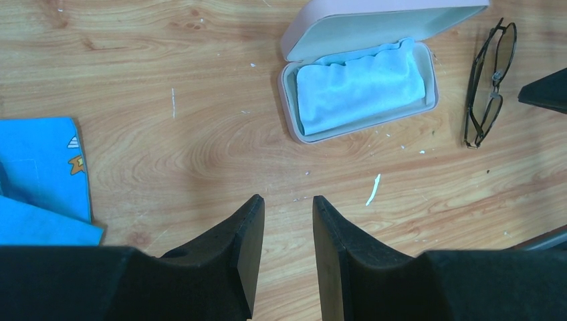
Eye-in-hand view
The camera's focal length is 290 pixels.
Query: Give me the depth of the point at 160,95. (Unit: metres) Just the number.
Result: 0.216
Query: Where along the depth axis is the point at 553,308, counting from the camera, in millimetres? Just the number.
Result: 30
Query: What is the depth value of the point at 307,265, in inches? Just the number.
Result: 10.2
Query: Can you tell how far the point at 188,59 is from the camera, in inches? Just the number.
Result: 8.7
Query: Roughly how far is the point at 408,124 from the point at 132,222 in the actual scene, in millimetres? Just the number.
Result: 266
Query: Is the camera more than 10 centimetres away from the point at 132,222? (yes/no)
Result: yes
